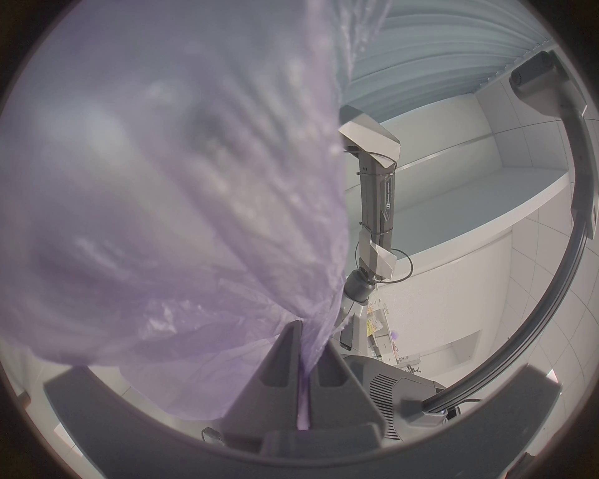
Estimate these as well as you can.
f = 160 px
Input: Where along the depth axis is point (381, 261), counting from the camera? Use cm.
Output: 36.7 cm
